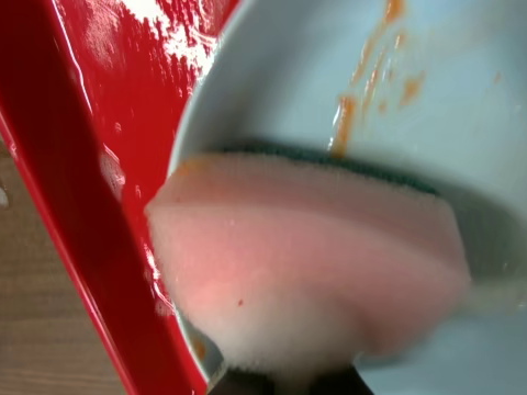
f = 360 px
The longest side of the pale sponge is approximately 6.8 cm.
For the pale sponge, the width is 4.3 cm.
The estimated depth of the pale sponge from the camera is 7.0 cm.
